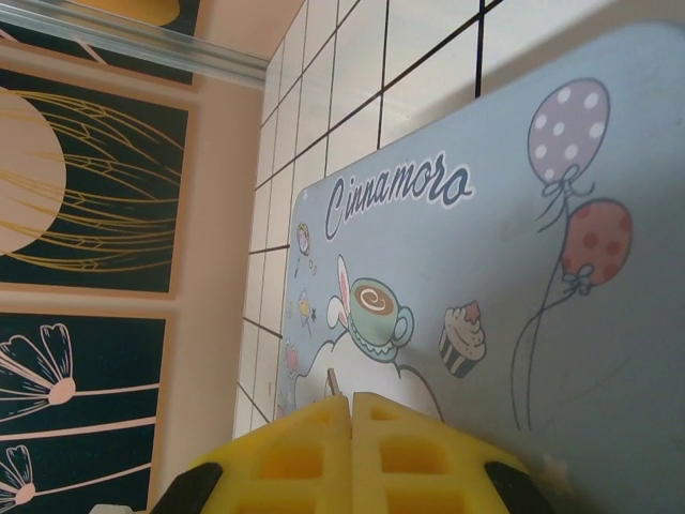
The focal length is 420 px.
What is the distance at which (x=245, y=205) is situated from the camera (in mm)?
736

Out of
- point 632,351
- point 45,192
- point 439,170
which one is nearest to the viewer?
point 632,351

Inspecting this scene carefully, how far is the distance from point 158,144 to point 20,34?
232 mm

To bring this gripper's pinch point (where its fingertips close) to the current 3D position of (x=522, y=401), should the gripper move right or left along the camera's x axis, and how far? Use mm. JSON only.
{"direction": "right", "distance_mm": 30}

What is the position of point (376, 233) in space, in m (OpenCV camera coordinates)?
(0.011, -0.009, 0.131)

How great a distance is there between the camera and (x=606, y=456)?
6.2 centimetres

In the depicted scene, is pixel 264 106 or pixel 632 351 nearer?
pixel 632 351

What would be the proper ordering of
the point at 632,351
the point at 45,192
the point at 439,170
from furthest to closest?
the point at 45,192, the point at 439,170, the point at 632,351

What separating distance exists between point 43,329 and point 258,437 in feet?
2.303

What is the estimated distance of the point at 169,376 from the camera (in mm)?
684

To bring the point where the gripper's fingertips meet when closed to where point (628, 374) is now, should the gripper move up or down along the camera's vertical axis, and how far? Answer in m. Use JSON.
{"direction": "up", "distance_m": 0.018}

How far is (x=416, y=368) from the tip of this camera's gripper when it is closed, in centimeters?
2.2

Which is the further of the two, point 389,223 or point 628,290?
point 389,223

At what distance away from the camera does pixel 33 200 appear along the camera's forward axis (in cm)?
62.0

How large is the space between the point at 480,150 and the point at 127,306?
27.09 inches

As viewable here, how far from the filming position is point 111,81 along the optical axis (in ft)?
2.170

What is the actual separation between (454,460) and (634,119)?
5.8 centimetres

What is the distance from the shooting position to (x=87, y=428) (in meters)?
0.641

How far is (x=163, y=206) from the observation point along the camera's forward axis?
2.261 ft

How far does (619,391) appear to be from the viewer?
0.200 ft

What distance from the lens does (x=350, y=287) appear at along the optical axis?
0.473ft

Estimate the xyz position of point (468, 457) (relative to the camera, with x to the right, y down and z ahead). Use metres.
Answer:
(0.019, 0.030, 0.064)

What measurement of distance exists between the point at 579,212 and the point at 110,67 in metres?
0.776

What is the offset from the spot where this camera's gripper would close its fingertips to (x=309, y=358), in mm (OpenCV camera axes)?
(-15, 5, 78)

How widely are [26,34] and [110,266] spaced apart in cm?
35.8

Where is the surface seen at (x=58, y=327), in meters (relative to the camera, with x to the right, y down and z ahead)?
(-0.427, 0.099, 0.630)

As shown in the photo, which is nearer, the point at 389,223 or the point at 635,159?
the point at 635,159
